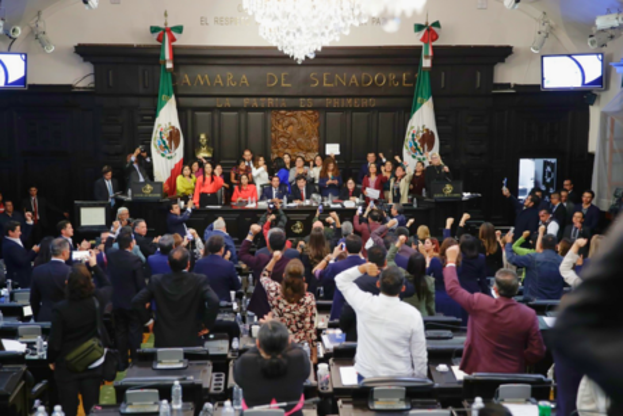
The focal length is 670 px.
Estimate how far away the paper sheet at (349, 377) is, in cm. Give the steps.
Edges: (348, 366), (348, 385)
Actual size ~ 14.3 cm
Apparent size = 385 - 366 = 19 px
Depth = focal length * actual size / apparent size = 670 * 14.3 / 19 = 504.3 cm
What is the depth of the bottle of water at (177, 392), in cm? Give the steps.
Edges: (176, 379), (176, 409)
Actual size ~ 19.4 cm
Apparent size = 409 - 379 = 30 px
Depth = focal length * actual size / apparent size = 670 * 19.4 / 30 = 433.3 cm
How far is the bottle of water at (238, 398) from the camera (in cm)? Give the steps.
Edges: (237, 384), (237, 409)
Actual size ~ 17.7 cm
Apparent size = 409 - 384 = 25 px
Depth = focal length * actual size / apparent size = 670 * 17.7 / 25 = 474.4 cm
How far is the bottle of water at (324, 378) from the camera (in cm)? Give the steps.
Edges: (322, 362), (323, 391)
Actual size ~ 21.9 cm
Apparent size = sqrt((323 - 322)**2 + (391 - 362)**2) = 29 px
Depth = focal length * actual size / apparent size = 670 * 21.9 / 29 = 506.0 cm
